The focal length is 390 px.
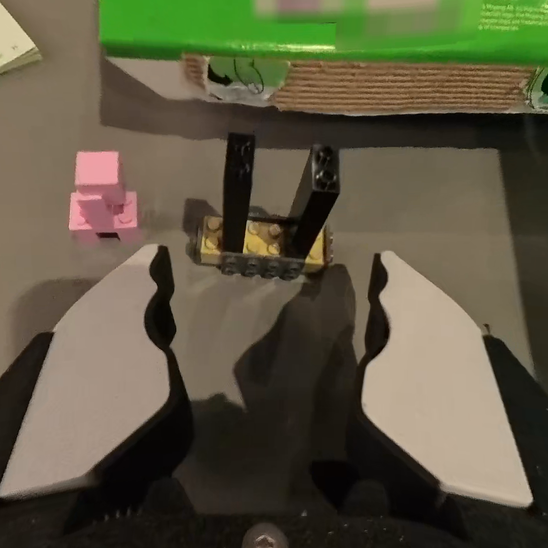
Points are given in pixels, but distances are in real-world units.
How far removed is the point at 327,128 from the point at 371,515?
0.18 m

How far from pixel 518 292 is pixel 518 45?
9.9cm

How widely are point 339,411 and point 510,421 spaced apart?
0.08 m

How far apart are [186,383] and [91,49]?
168 mm

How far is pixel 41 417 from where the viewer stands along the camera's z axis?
0.07 m

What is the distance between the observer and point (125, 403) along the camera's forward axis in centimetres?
7.2

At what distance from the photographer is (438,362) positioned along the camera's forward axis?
8.2 cm

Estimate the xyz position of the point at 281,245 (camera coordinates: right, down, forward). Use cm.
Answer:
(0.3, -1.1, 15.2)

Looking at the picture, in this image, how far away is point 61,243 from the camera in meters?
0.15

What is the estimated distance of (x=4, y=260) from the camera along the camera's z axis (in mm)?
147

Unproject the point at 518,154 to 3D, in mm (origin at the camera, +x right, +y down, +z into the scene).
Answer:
(129, -63, 209)

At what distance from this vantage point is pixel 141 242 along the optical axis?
15.9 cm

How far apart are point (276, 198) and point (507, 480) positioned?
0.451ft

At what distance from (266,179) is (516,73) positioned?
0.10 m

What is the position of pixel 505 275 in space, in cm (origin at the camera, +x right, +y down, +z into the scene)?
(10.5, 0.1, 17.9)

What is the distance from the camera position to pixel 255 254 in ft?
0.48

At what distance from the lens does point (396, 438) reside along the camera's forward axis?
0.07 meters

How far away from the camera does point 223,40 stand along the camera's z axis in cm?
12.7
